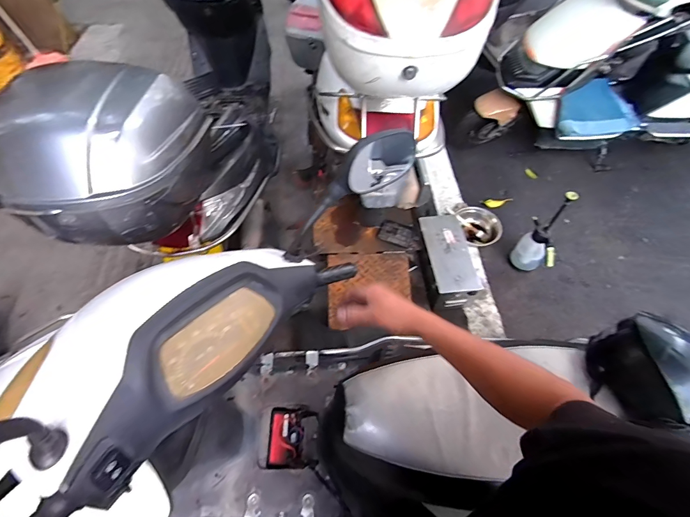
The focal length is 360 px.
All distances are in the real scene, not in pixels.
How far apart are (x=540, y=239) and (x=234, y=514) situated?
59.72 inches

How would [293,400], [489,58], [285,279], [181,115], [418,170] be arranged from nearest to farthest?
[285,279] < [181,115] < [293,400] < [418,170] < [489,58]

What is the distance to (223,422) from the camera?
95.5 cm

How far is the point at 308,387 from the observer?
1124 mm

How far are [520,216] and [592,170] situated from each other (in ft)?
1.96

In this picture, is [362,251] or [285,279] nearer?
[285,279]

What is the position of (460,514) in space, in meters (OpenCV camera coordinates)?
(0.242, 0.536, 0.756)

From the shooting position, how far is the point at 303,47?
1.59m

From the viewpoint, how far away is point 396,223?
1.68 meters

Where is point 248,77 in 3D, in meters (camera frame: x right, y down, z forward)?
(-0.498, -0.939, 1.872)

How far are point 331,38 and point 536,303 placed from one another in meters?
1.50

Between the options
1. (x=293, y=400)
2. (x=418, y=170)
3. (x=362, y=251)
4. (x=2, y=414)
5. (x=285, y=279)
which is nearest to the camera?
(x=2, y=414)

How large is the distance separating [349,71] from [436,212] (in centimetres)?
132.0

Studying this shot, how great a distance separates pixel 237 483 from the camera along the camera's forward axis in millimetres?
972

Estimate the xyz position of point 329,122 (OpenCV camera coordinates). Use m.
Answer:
(-0.052, -0.450, 1.197)

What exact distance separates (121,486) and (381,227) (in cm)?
142.0

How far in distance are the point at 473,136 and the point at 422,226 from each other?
74.2cm

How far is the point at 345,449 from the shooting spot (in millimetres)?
738

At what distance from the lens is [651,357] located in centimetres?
63.9

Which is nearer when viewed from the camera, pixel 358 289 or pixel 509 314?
pixel 358 289

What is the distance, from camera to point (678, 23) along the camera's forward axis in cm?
131.3

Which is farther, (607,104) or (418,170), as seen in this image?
(607,104)

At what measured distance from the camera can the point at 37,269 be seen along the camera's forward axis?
1.69 meters
